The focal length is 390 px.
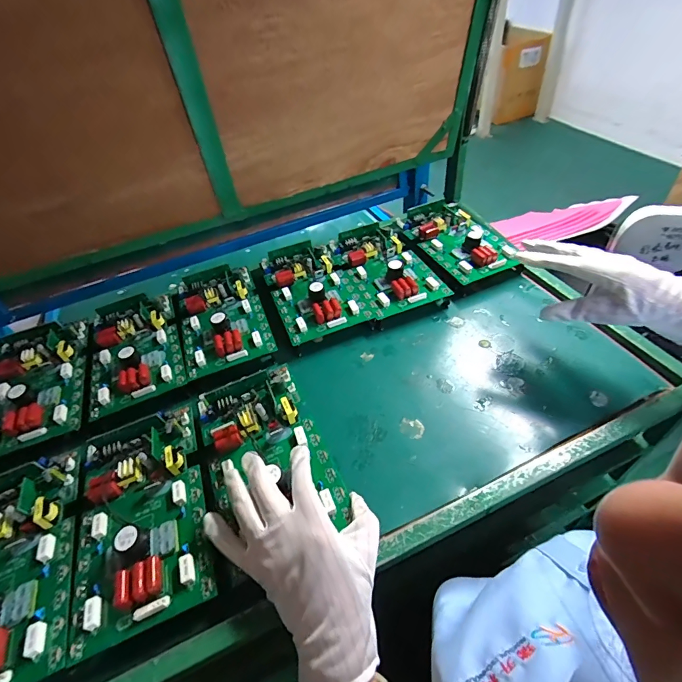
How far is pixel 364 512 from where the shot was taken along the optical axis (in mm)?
360

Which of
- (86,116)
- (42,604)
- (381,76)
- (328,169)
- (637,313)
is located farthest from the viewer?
(328,169)

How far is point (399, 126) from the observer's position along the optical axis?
2.066 ft

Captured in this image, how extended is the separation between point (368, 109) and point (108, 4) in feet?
1.12

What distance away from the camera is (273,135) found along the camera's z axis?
21.57 inches

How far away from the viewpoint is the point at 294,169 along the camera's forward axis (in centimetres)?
59.5

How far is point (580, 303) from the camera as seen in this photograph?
0.42 metres

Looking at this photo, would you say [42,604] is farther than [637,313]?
No

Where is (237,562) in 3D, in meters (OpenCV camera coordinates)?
(-0.091, 0.194, 0.338)

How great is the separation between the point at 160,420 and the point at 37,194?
326 millimetres

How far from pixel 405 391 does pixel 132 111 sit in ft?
1.58

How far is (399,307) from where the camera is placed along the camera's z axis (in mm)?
566

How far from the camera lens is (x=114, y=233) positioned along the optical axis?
568mm

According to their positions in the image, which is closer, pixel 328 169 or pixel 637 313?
pixel 637 313

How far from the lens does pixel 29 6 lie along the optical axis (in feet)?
1.25

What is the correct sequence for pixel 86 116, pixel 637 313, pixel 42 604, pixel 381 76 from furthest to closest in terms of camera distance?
pixel 381 76, pixel 86 116, pixel 637 313, pixel 42 604

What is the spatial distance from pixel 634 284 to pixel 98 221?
0.67m

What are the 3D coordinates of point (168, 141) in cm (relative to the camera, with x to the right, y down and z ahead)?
(-22.8, -26.2, 50.9)

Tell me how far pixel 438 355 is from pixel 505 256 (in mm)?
217

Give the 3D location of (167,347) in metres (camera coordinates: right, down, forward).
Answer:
(-0.253, 0.010, 0.563)

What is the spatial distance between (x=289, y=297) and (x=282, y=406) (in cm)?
21.3

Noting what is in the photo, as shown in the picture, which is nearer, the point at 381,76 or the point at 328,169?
the point at 381,76

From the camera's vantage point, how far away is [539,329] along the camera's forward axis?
548mm
